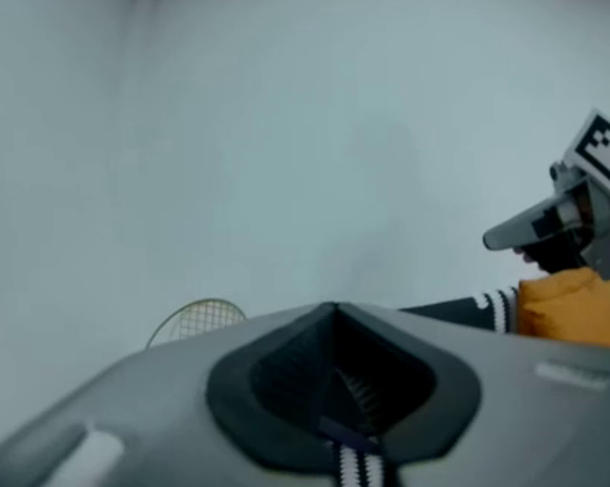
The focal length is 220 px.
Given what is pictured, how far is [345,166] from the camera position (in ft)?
2.331

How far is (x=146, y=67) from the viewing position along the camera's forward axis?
774 millimetres

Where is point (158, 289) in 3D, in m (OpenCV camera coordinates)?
(-0.646, 0.226, 0.936)

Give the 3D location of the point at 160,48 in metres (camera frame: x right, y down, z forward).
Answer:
(-0.750, -0.914, 0.747)

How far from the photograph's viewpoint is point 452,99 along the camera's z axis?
588 millimetres

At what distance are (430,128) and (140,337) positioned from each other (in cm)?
152.8

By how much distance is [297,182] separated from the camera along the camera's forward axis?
0.751 metres

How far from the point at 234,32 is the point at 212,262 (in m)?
0.985

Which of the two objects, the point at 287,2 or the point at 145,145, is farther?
the point at 145,145

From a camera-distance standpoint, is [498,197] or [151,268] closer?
[498,197]

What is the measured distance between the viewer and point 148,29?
28.61 inches

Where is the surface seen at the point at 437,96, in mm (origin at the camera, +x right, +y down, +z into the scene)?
(468, -500, 597)

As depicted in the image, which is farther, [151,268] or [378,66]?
[151,268]

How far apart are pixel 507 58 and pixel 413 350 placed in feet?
3.712

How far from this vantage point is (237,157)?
77.5 cm

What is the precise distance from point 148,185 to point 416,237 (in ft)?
3.615

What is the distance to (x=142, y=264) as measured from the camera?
3.051 ft

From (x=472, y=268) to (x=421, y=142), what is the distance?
492 millimetres

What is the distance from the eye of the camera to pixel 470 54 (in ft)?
1.719

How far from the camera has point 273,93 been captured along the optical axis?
0.705 meters

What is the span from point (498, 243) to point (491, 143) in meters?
0.698
